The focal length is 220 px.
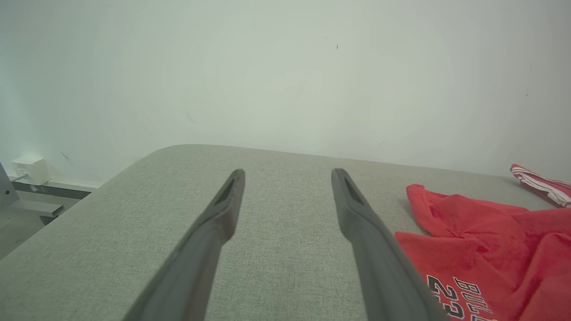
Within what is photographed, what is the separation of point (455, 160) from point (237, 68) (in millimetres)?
730

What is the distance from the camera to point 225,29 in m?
0.548

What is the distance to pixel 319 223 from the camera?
0.286 metres

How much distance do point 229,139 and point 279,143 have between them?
0.155 meters

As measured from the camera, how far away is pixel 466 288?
0.721 feet

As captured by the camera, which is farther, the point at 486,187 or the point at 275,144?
the point at 275,144

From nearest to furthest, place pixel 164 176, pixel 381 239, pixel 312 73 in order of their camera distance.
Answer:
pixel 381 239
pixel 164 176
pixel 312 73

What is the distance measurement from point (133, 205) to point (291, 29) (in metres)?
0.532

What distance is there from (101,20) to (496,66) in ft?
3.551

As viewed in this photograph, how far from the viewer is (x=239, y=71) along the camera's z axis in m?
0.588

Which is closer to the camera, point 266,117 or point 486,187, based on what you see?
point 486,187

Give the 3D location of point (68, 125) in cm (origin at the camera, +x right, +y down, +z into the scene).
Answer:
(-70.5, -14.5, 66.2)

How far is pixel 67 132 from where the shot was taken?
2.200ft

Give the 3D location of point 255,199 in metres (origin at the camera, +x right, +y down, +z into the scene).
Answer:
(-0.045, 0.043, 0.322)

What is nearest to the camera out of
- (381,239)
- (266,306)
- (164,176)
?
(381,239)

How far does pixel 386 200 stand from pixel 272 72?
447mm

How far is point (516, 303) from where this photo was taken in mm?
204

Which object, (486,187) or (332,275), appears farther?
(486,187)

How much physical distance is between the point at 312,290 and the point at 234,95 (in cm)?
55.1

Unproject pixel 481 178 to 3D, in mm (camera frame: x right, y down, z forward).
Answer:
(461, 18, 489)

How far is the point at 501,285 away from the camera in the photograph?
21.9 cm

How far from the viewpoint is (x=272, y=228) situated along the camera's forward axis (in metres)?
0.275

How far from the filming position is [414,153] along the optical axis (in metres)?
0.672
